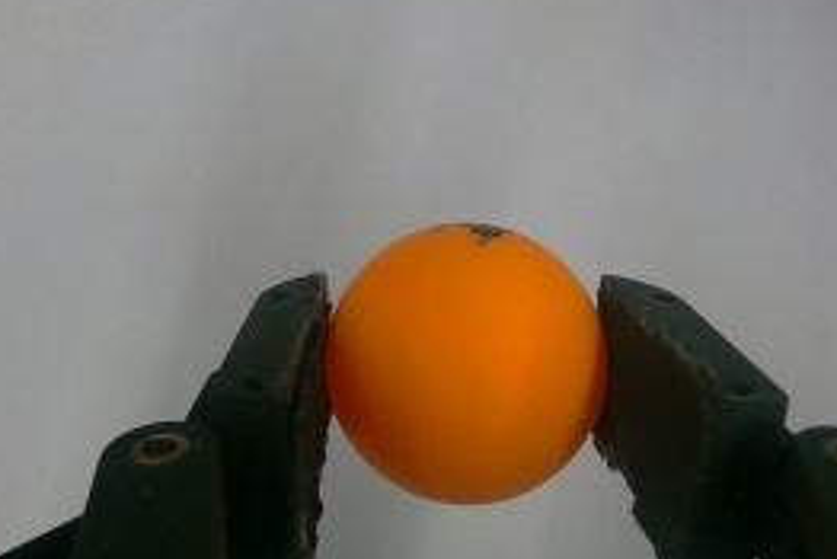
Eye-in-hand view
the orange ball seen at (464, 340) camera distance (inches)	3
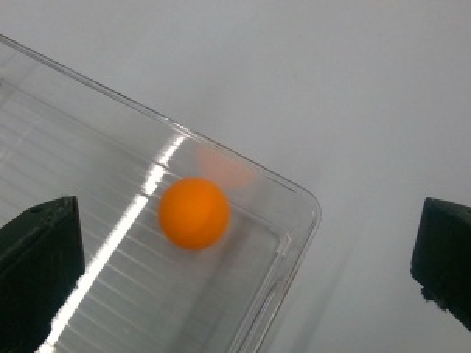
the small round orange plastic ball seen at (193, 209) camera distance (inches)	7
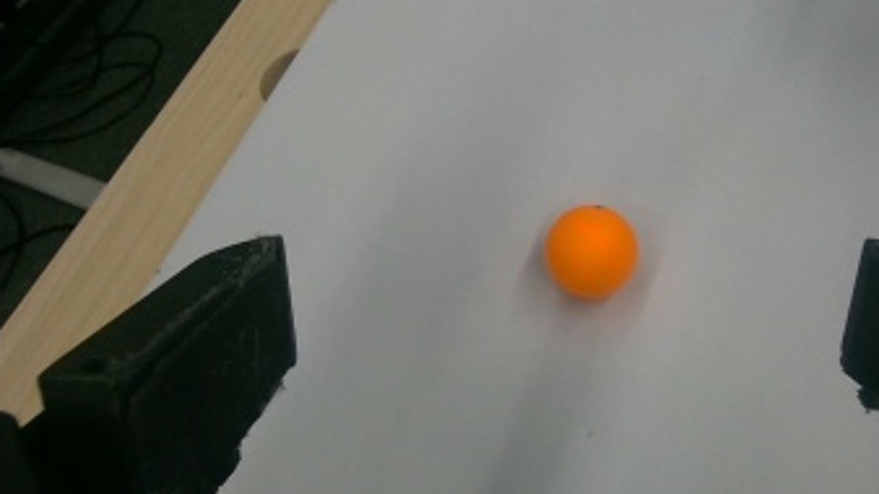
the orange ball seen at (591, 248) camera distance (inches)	9
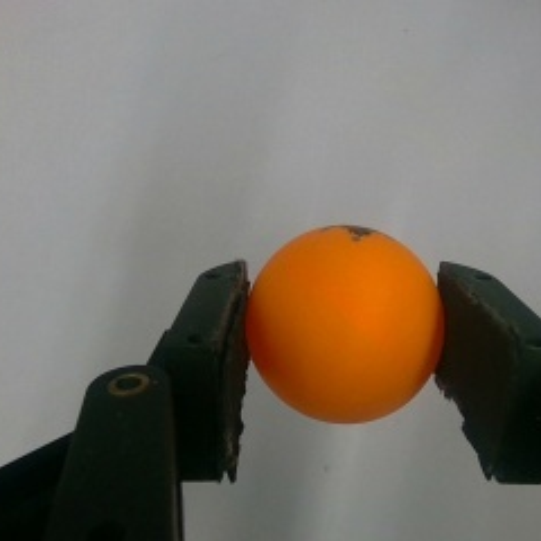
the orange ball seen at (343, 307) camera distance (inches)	3
